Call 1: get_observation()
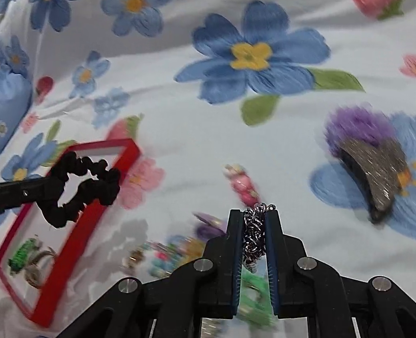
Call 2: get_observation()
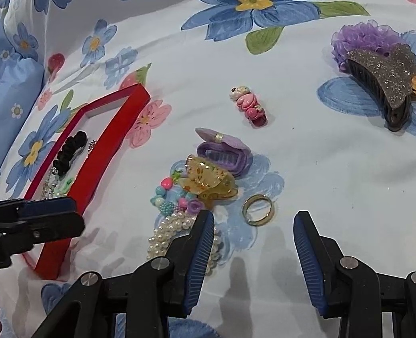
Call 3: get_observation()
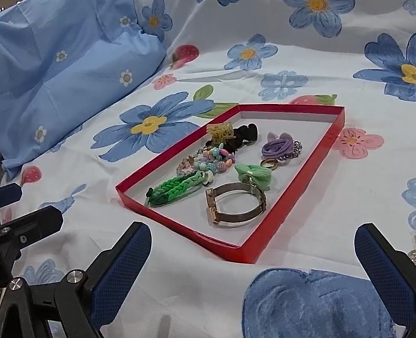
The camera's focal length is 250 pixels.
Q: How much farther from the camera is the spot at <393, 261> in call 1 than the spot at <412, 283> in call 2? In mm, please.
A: 92
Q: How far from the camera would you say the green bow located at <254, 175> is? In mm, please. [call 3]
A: 264
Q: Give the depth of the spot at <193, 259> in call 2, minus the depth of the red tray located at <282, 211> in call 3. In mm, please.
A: -124
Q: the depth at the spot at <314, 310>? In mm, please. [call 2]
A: 113
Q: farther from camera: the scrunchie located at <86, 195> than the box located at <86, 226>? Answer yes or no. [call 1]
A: no
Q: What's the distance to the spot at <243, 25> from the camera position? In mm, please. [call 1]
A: 431
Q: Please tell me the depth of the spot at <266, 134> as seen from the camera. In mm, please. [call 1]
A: 292
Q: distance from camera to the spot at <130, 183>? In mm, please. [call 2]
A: 256
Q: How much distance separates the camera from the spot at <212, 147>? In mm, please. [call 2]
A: 202
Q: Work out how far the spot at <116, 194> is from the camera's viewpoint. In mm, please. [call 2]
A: 256
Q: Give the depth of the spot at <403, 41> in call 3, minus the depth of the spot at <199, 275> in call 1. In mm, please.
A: 307
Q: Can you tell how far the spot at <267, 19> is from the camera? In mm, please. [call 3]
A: 543
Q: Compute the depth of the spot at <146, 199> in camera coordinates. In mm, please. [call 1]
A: 292
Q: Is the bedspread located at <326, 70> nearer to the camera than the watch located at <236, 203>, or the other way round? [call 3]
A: watch
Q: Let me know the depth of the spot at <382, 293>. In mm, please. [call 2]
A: 60
